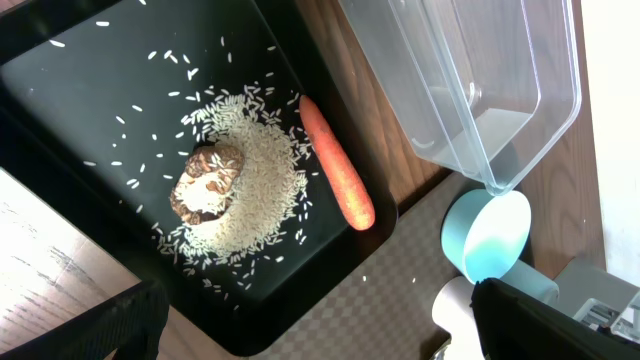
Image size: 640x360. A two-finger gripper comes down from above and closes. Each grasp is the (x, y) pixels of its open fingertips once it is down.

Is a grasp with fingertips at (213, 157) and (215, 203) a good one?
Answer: No

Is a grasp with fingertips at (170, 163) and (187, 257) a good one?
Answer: No

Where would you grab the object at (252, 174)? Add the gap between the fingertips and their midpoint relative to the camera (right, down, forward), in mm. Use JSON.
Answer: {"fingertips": [[209, 129], [225, 224]], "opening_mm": 77, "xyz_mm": [-80, -1, 248]}

